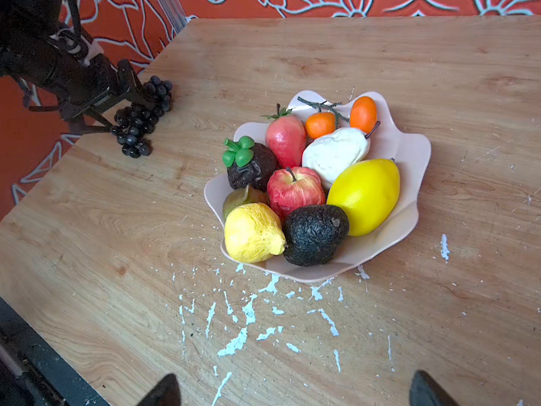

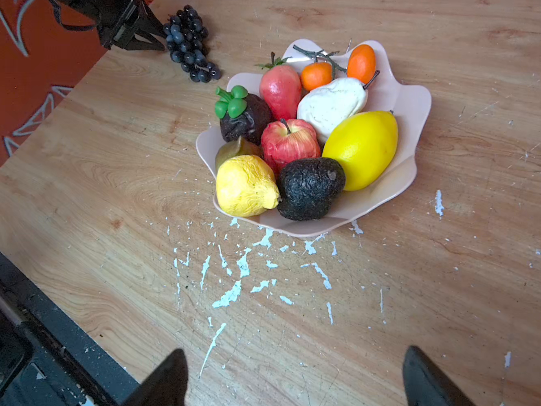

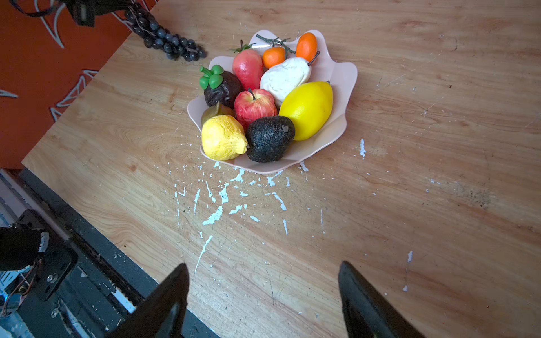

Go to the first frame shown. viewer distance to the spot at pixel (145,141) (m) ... 0.576
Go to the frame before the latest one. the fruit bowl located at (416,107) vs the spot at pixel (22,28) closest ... fruit bowl located at (416,107)
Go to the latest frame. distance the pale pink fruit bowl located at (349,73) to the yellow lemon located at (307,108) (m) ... 0.081
